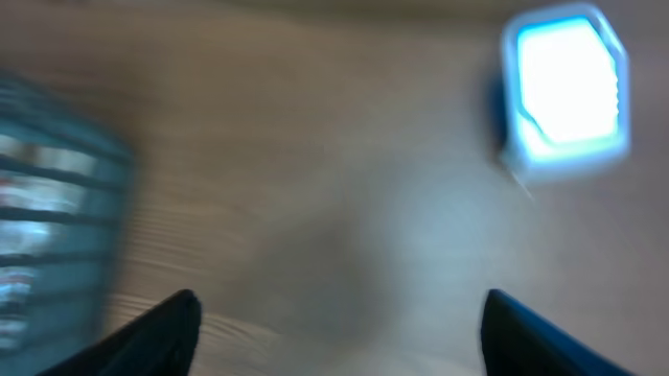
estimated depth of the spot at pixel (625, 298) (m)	0.333
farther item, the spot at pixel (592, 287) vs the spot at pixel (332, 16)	spot at pixel (332, 16)
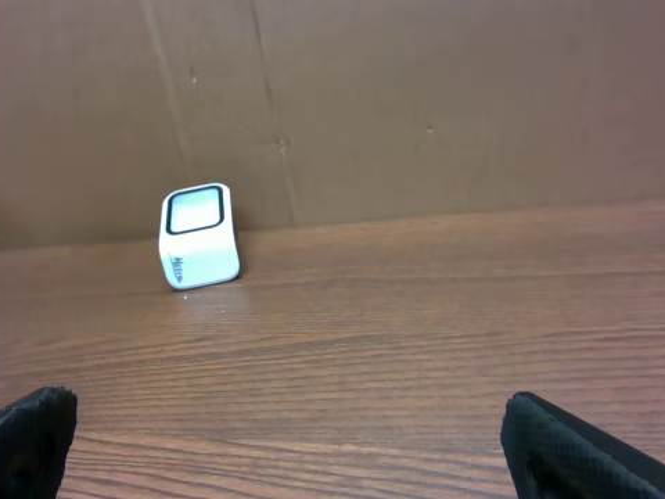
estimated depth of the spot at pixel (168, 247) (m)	0.508
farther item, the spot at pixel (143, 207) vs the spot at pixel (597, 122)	spot at pixel (143, 207)
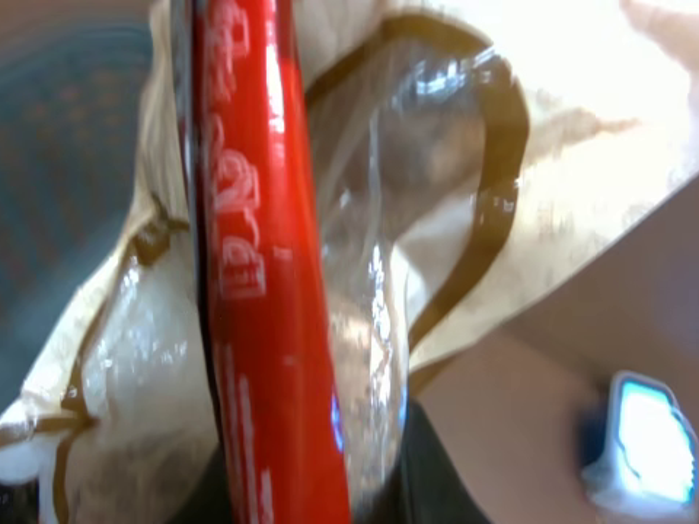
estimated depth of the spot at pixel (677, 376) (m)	0.643
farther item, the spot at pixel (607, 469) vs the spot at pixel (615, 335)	spot at pixel (615, 335)
